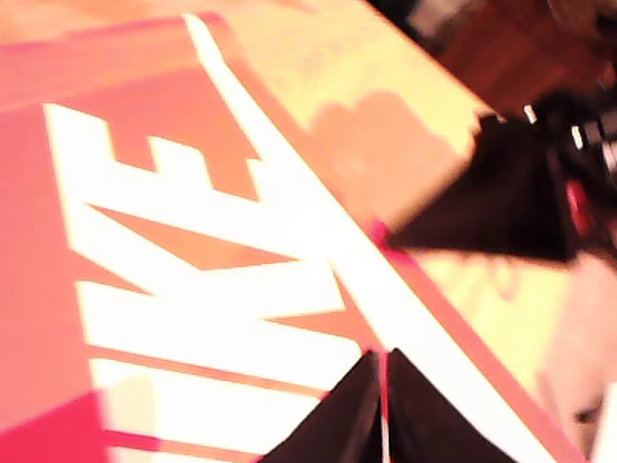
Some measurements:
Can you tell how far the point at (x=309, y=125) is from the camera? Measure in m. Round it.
I'd estimate 0.55 m.
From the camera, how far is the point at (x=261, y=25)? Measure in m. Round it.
0.60 m or so.
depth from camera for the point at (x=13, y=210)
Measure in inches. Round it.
Looks like 11 in.
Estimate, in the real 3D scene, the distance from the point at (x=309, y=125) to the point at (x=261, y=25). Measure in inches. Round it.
approx 4 in
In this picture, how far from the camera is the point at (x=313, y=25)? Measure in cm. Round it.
Roughly 63 cm.
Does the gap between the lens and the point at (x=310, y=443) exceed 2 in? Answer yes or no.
Yes.
